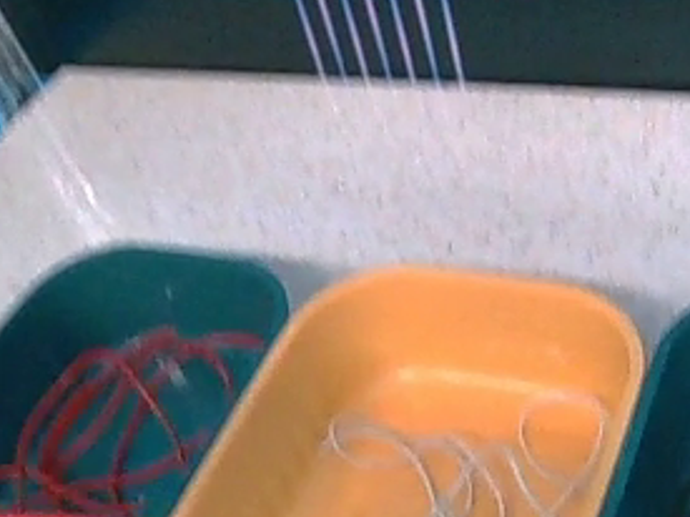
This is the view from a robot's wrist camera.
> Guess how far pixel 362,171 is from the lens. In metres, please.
0.635 m
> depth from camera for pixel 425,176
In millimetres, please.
613 mm
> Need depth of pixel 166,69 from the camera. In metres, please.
0.810 m
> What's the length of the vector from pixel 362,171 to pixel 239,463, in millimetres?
266 mm
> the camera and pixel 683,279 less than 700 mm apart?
yes
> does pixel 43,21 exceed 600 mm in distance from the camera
yes
